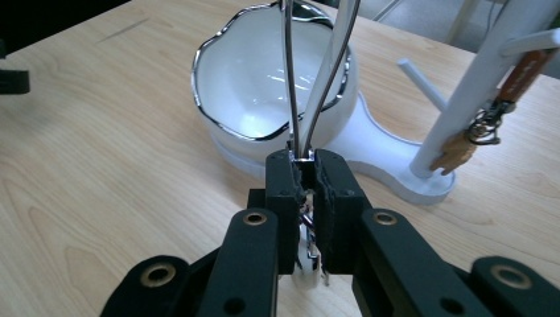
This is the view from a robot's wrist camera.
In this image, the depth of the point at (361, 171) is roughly 10 in.
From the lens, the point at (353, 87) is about 8 in away.
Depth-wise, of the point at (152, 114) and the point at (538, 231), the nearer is the point at (538, 231).
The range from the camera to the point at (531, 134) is 12 in.
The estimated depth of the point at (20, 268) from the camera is 9 in.
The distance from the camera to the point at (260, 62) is 11 in.
